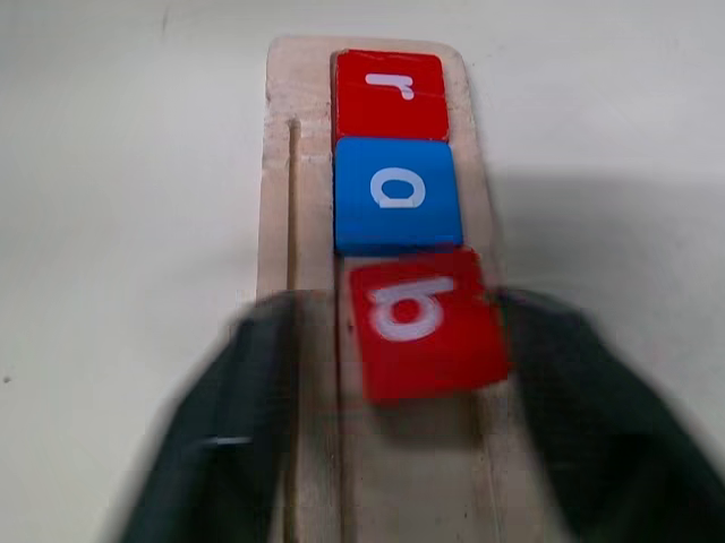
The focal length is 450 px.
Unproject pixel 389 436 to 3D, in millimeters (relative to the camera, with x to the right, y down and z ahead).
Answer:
(7, 37, 98)

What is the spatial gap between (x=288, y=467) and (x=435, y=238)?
61 millimetres

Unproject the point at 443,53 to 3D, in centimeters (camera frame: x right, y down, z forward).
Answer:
(2.9, -7.1, 14.5)

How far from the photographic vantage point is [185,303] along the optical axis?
0.369ft

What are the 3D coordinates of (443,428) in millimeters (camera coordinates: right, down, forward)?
(20, 35, 100)

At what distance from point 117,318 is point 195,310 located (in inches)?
0.73

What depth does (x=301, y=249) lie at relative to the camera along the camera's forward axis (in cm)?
11.2

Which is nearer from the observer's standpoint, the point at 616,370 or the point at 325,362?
the point at 616,370

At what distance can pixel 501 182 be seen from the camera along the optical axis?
135 mm

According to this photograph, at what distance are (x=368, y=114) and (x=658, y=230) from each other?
3.65 inches

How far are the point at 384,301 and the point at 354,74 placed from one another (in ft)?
0.230

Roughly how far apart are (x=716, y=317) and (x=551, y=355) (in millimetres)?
84

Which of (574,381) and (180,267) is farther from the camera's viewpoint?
(180,267)

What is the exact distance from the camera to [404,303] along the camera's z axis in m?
0.098

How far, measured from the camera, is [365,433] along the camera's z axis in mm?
98

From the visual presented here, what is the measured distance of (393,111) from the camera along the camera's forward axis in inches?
4.91

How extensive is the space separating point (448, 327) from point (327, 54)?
9.4 cm

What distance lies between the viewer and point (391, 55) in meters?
0.132

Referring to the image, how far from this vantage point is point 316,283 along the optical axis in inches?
4.27

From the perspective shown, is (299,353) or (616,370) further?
(299,353)

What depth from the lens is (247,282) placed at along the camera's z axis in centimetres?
11.7
